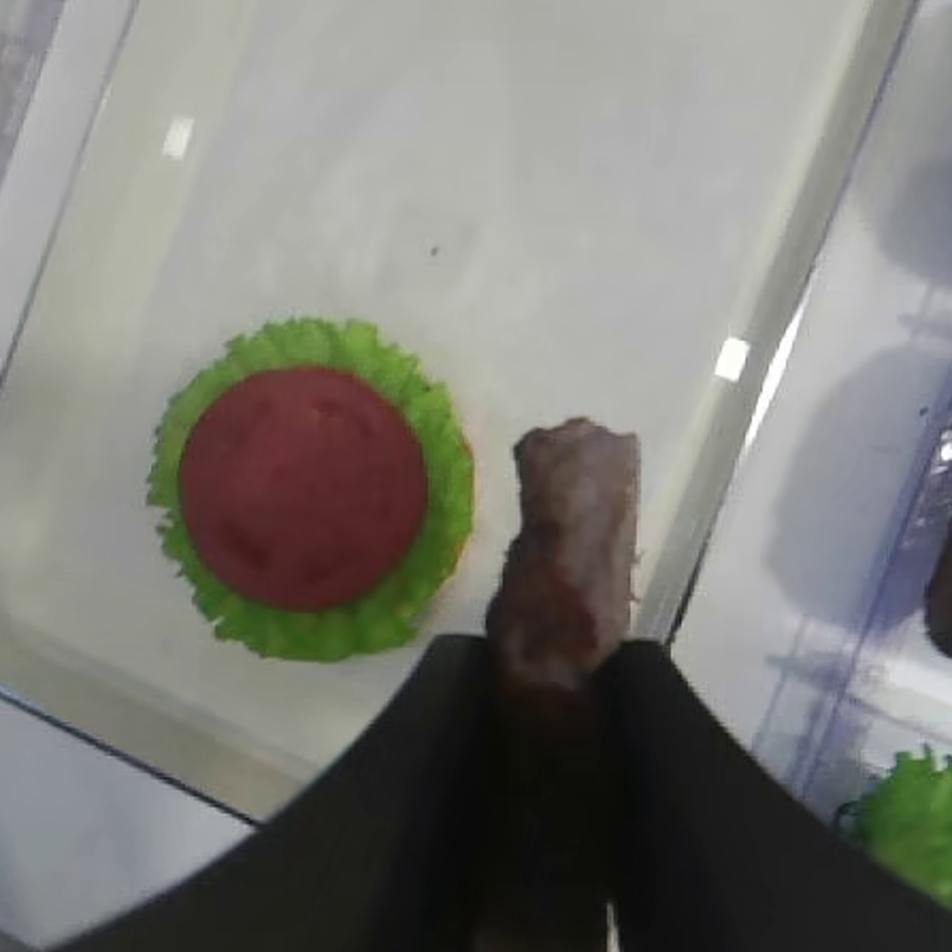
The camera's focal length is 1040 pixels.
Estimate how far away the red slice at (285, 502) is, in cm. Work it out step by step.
Actual size ≈ 8.1 cm
Edges: (214, 574), (386, 402)
Apparent size = √((386 − 214)² + (574 − 402)²) = 243 px
Depth = focal length × actual size / apparent size = 1040 × 8.1 / 243 = 34.7 cm
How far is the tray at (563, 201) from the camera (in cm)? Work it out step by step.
Actual size ≈ 24.8 cm
Edges: (62, 225), (731, 465)
Apparent size = √((731 − 62)² + (465 − 225)²) = 711 px
Depth = focal length × actual size / apparent size = 1040 × 24.8 / 711 = 36.3 cm
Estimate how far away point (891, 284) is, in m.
0.332
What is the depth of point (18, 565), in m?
0.393
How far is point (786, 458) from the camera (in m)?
0.337
